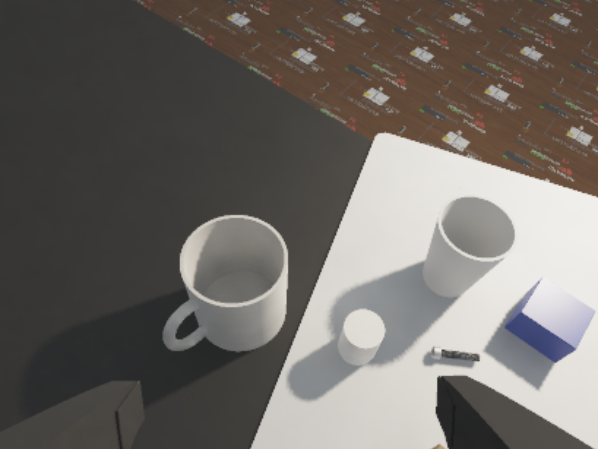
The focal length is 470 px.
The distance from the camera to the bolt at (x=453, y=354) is 441 millimetres.
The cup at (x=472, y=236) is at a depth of 478 millimetres.
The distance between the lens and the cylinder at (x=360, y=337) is 409 millimetres.
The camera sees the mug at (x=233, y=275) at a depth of 491 millimetres.
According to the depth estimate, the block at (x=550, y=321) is 433 millimetres from the camera.
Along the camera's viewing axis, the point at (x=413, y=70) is 1910 millimetres out.
